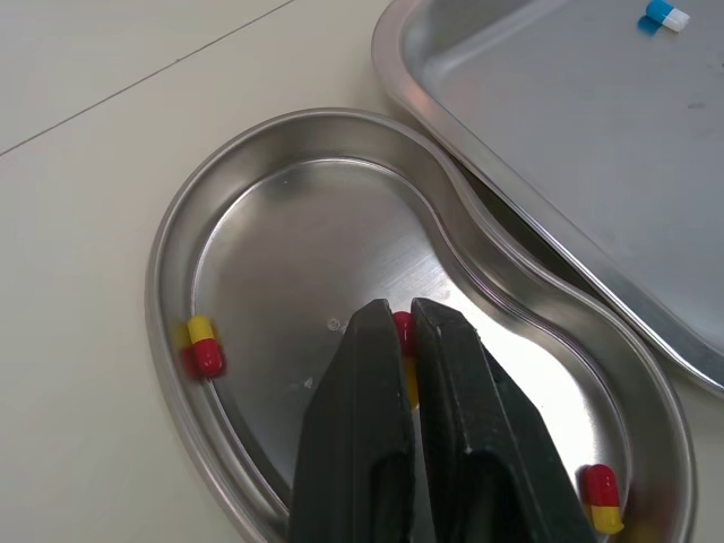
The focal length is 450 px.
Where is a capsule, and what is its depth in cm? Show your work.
Location: (209, 361)
Edges: (197, 314), (213, 375)
Size in pixels = √((213 − 197)² + (375 − 314)²) = 63 px
Physical size ≈ 2.1 cm
Distance from the camera = focal length × physical size ÷ size in pixels = 450 × 2.1 ÷ 63 = 15.0 cm
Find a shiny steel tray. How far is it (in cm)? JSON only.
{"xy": [325, 212], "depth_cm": 17.0}
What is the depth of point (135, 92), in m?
0.203
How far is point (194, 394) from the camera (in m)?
0.139
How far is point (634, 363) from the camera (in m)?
0.128
